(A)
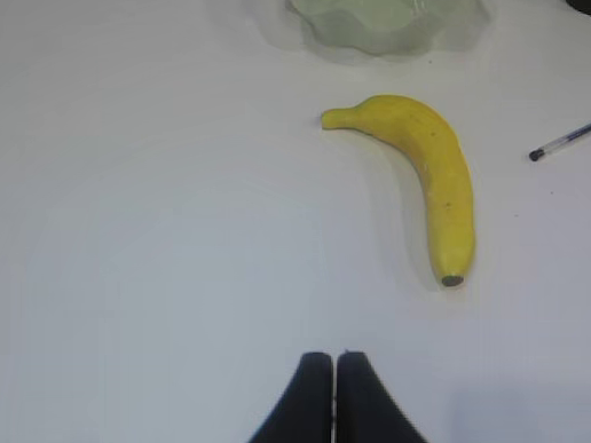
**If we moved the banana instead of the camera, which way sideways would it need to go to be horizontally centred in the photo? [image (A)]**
left

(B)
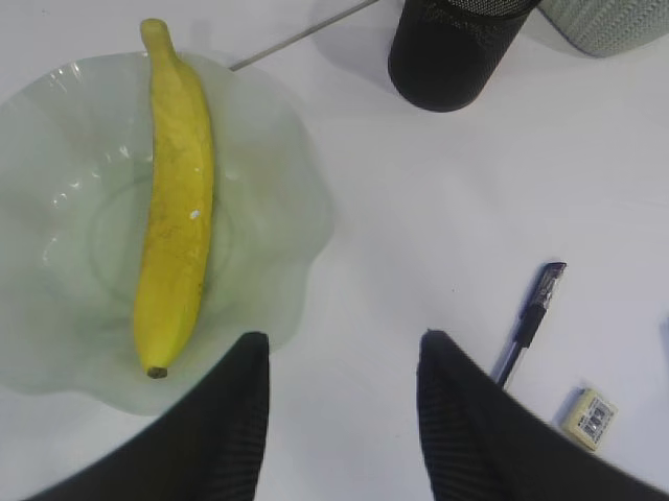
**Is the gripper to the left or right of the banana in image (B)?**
right

